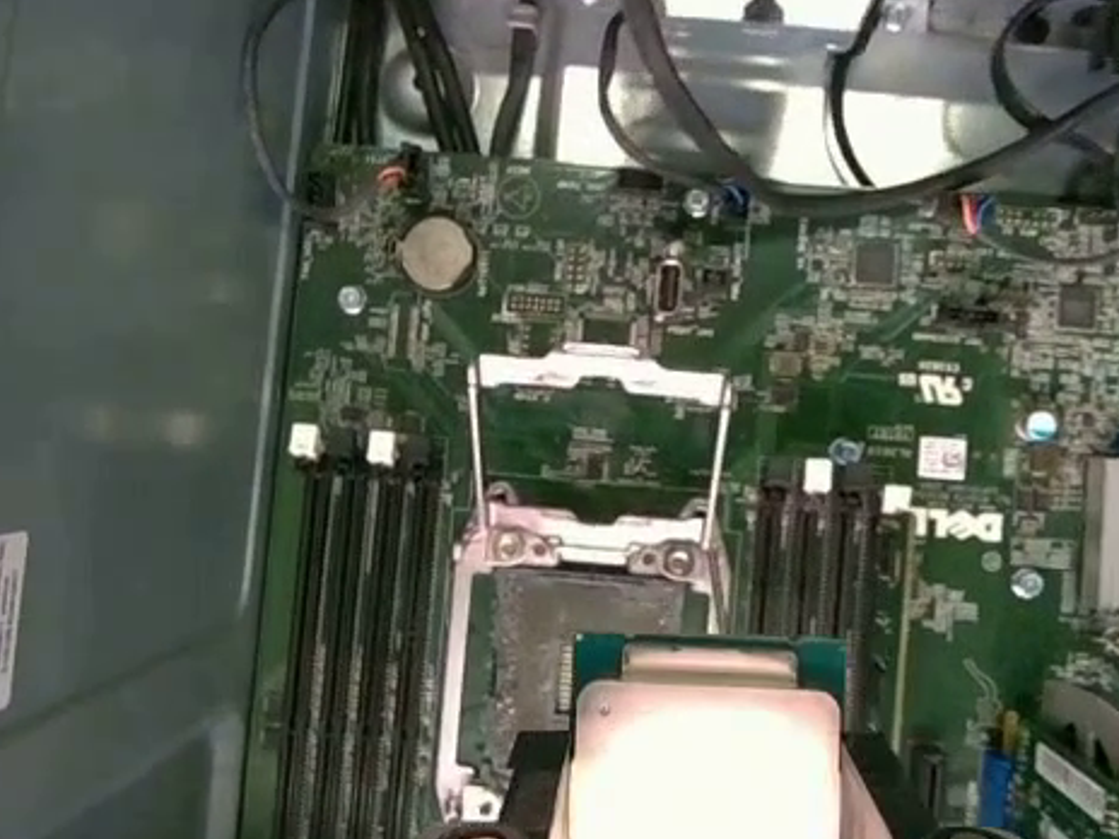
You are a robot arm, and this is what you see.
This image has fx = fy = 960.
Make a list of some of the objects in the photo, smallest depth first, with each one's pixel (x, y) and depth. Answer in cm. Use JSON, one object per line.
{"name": "black memory slot", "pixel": [854, 618], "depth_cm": 26.0}
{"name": "black memory slot", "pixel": [770, 509], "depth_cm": 26.2}

